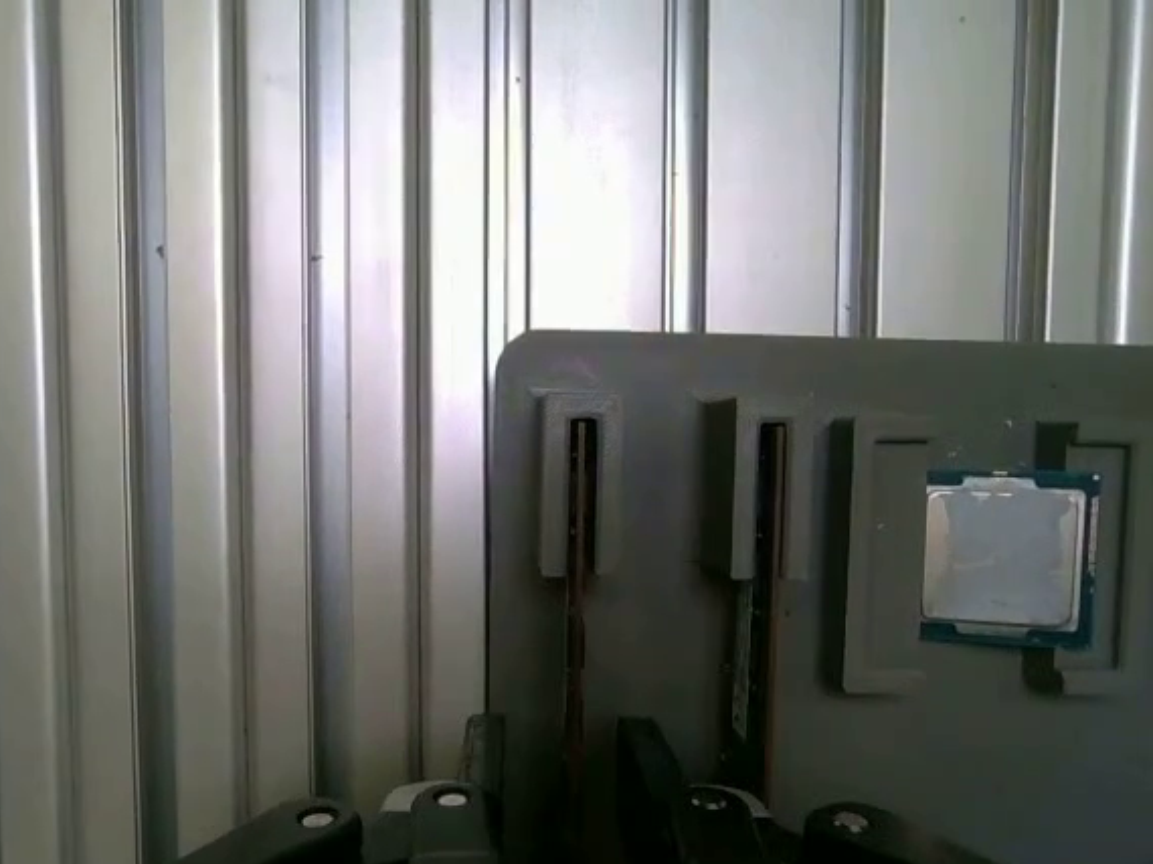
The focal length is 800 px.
Going left to right through the image, is the grey holder block at 561,405 the first of the grey holder block at 561,405 and the processor chip at 1006,537 you would count?
yes

Sliding the processor chip at 1006,537 straight sideways out of the frame, which way is the longer trip, left or right?
left

